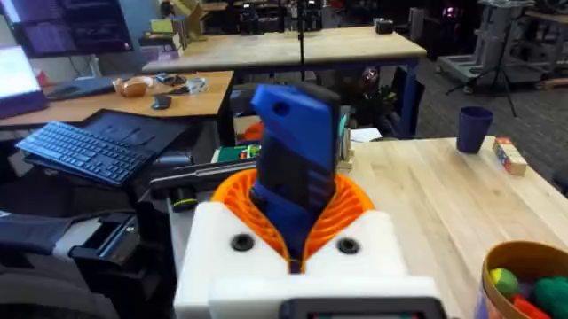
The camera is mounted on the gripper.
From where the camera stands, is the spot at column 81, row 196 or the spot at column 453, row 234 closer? The spot at column 453, row 234.
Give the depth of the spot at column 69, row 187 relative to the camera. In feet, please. 5.1 feet.
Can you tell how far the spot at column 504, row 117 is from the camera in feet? 9.7 feet.
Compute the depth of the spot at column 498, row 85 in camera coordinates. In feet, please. 11.8 feet.
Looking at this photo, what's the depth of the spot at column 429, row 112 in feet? 10.2 feet.
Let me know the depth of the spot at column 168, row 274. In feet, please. 1.1 feet.
